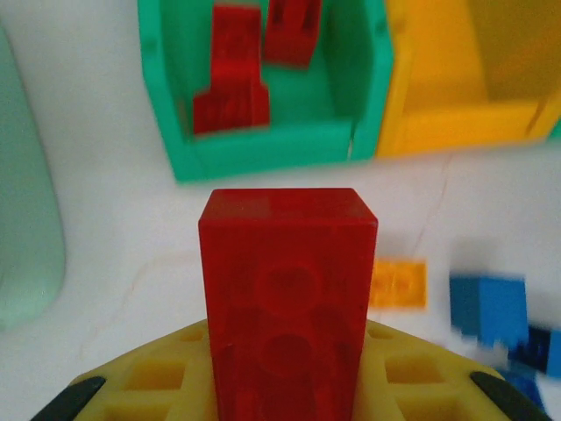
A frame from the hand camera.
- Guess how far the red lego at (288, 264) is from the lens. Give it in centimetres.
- Approximately 5.8 centimetres.
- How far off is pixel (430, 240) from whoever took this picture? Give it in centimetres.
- Maybe 24.4 centimetres.
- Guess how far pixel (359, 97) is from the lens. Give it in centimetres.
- Pixel (359, 97) sits about 19.3 centimetres away.
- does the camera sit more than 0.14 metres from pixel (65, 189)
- Yes
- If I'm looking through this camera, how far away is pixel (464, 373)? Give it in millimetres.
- About 63 millimetres from the camera.
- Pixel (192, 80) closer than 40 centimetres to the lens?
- Yes
